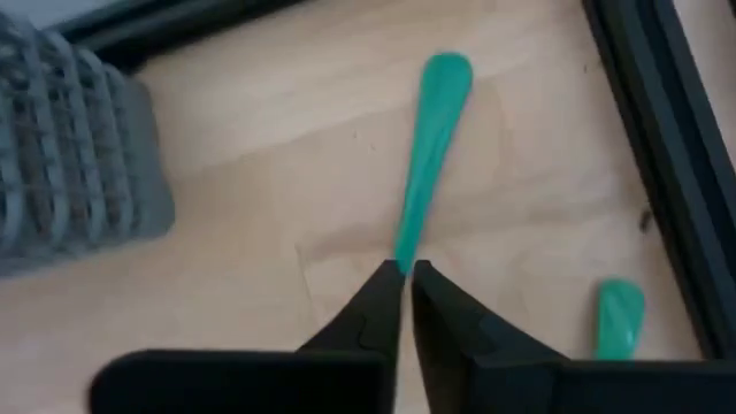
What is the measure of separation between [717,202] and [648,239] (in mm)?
26

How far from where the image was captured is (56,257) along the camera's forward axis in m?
0.12

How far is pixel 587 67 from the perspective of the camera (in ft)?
0.53

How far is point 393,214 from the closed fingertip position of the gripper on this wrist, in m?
0.06

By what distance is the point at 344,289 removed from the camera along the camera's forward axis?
17.4 cm

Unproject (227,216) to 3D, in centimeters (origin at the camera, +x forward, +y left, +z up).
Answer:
(18.2, 7.1, -0.3)

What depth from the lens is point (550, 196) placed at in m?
0.16

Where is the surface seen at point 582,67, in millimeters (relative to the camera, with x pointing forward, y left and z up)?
(162, -93, 63)

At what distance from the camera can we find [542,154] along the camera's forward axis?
0.536ft

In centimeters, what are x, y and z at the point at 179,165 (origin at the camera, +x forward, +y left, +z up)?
(18.6, 9.6, 2.3)

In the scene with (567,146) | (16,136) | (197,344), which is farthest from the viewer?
(197,344)

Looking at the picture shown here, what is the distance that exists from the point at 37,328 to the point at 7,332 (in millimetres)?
18

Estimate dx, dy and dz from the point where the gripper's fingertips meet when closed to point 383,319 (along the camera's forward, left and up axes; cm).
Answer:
(-4.1, 0.8, -0.2)

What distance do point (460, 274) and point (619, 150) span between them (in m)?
0.09

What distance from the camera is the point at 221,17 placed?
173 mm

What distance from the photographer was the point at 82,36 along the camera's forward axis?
0.584ft

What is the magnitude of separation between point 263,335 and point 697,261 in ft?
0.61

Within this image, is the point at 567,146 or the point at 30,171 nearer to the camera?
the point at 30,171

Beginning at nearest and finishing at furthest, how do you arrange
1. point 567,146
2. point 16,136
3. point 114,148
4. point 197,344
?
1. point 16,136
2. point 114,148
3. point 567,146
4. point 197,344

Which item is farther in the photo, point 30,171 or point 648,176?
point 648,176

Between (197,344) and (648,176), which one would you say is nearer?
(648,176)

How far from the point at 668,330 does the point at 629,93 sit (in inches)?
3.97

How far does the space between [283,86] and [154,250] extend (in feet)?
0.34

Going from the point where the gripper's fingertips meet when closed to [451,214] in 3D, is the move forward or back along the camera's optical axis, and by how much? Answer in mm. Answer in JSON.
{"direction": "forward", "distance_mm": 59}

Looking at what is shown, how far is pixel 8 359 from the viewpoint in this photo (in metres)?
0.20

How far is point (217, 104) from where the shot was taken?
0.18 metres

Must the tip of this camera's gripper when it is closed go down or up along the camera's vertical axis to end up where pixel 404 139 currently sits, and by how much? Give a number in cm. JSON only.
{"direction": "up", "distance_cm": 5.1}
